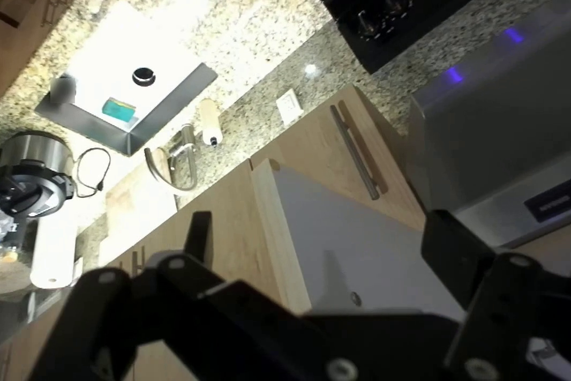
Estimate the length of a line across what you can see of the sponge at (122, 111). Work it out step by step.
True size ≈ 11.4 cm
Opposite edges: (104, 104), (133, 115)
Size in pixels = √((133 − 104)² + (115 − 104)²) = 31 px
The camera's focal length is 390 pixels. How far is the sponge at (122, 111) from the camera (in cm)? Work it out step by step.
Distance from the camera = focal length × true size ÷ size in pixels = 390 × 11.4 ÷ 31 = 143.4 cm
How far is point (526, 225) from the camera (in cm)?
44.9
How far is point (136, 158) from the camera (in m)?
1.57
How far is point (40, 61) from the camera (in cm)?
117.2
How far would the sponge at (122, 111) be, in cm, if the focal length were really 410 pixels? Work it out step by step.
Distance from the camera = focal length × true size ÷ size in pixels = 410 × 11.4 ÷ 31 = 150.8 cm
